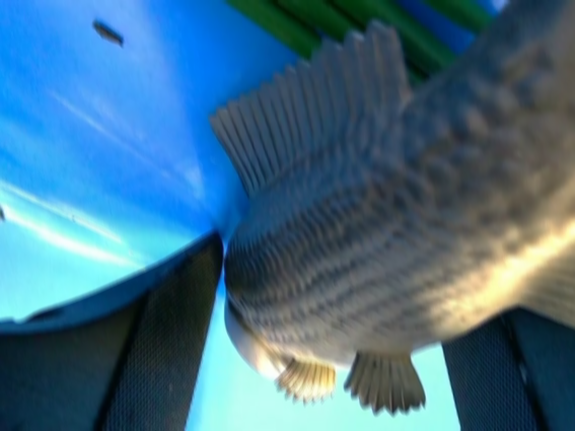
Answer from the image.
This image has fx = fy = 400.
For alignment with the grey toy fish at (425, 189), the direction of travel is right.
